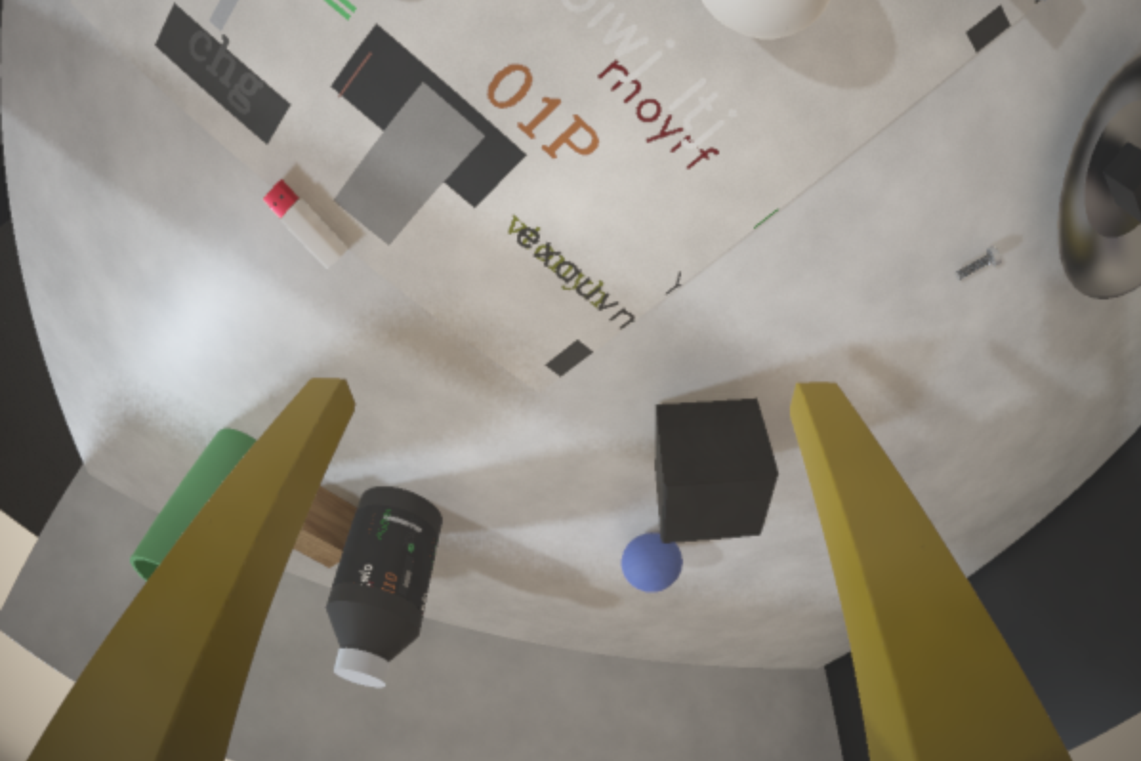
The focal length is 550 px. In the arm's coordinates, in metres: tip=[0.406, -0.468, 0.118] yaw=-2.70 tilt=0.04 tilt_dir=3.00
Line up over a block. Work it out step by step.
Block: at (712, 470)
Going straight down, the gripper lands at: (586, 133)
Error right in the image: about 0.051 m
Error up in the image: about -0.136 m
Image right, in the arm's axes = (cos(yaw), sin(yaw)) = (cos(-2.70), sin(-2.70)) = (-0.904, -0.427)
Image up, in the arm's axes = (-sin(yaw), cos(yaw)) = (0.427, -0.904)
Move = error right * image right + error up * image up = 0.051 * (-0.904, -0.427) + (-0.136) * (0.427, -0.904) = (-0.104, 0.101) m
Goal = tip + move = (0.406, -0.468) + (-0.104, 0.101) = (0.302, -0.367) m
Distance to move = sqrt((-0.104)^2 + 0.101^2) = 0.145 m
Lined up before the move (within 0.02 m)? 0.145 >= 0.02, so no
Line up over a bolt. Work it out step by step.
Bolt: at (979, 264)
Going straight down, the gripper lands at: (586, 133)
Error right in the image: about 0.182 m
Error up in the image: about -0.054 m
Image right, in the arm's axes = (cos(yaw), sin(yaw)) = (cos(-2.70), sin(-2.70)) = (-0.904, -0.427)
Image up, in the arm's axes = (-sin(yaw), cos(yaw)) = (0.427, -0.904)
Move = error right * image right + error up * image up = 0.182 * (-0.904, -0.427) + (-0.054) * (0.427, -0.904) = (-0.188, -0.029) m
Goal = tip + move = (0.406, -0.468) + (-0.188, -0.029) = (0.218, -0.497) m
Distance to move = sqrt((-0.188)^2 + (-0.029)^2) = 0.190 m
Lined up before the move (within 0.02 m)? 0.190 >= 0.02, so no
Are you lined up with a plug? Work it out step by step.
Plug: at (306, 224)
Going straight down, the gripper lands at: (586, 133)
Error right in the image: about -0.118 m
Error up in the image: about -0.026 m
Image right, in the arm's axes = (cos(yaw), sin(yaw)) = (cos(-2.70), sin(-2.70)) = (-0.904, -0.427)
Image up, in the arm's axes = (-sin(yaw), cos(yaw)) = (0.427, -0.904)
Move = error right * image right + error up * image up = -0.118 * (-0.904, -0.427) + (-0.026) * (0.427, -0.904) = (0.096, 0.074) m
Goal = tip + move = (0.406, -0.468) + (0.096, 0.074) = (0.502, -0.394) m
Distance to move = sqrt(0.096^2 + 0.074^2) = 0.121 m
Lined up (within 0.02 m)? 0.121 >= 0.02, so no
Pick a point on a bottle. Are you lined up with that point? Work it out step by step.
Bottle: at (382, 582)
Going straight down, the gripper lands at: (586, 133)
Error right in the image: about -0.122 m
Error up in the image: about -0.214 m
Image right, in the arm's axes = (cos(yaw), sin(yaw)) = (cos(-2.70), sin(-2.70)) = (-0.904, -0.427)
Image up, in the arm's axes = (-sin(yaw), cos(yaw)) = (0.427, -0.904)
Move = error right * image right + error up * image up = -0.122 * (-0.904, -0.427) + (-0.214) * (0.427, -0.904) = (0.019, 0.246) m
Goal = tip + move = (0.406, -0.468) + (0.019, 0.246) = (0.425, -0.222) m
Distance to move = sqrt(0.019^2 + 0.246^2) = 0.247 m
Lined up (within 0.02 m)? 0.247 >= 0.02, so no
